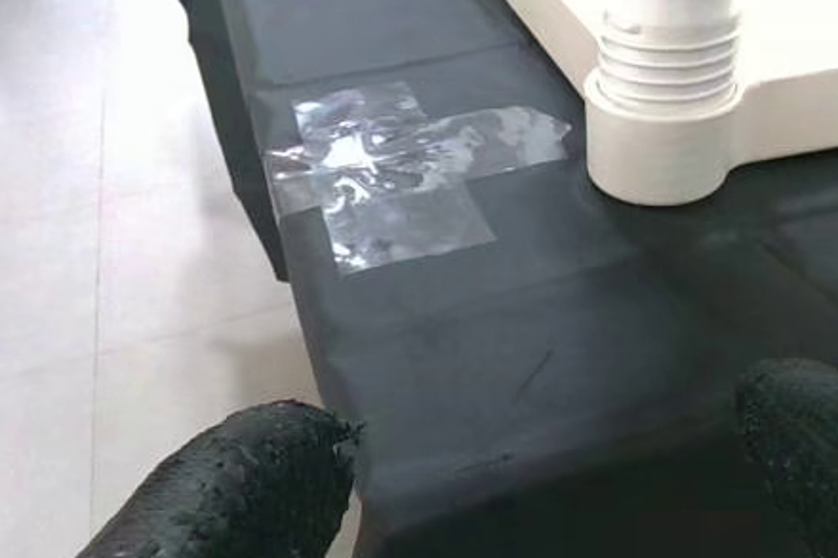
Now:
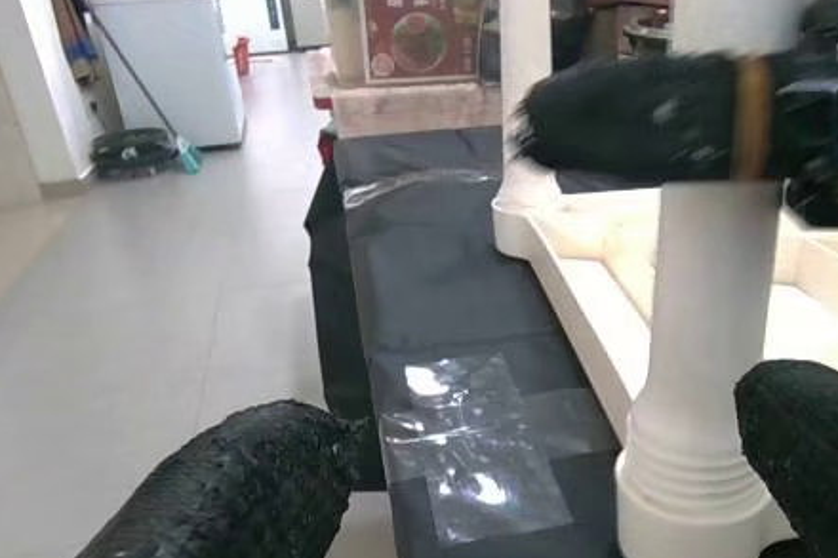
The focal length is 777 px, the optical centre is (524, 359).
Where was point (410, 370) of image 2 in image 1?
[301, 104]
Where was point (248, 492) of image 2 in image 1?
on the gripper
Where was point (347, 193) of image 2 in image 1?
out of view
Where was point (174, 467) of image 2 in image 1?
on the gripper
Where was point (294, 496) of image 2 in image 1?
on the gripper
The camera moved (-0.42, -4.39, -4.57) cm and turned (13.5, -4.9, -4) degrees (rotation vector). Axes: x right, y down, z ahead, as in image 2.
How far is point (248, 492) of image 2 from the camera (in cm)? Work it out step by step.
In image 1: it moves with the camera, so can't triangulate
Estimated depth ~ 7.7 cm
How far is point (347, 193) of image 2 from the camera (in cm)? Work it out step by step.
In image 1: out of view, so can't triangulate
Estimated depth ~ 74.4 cm
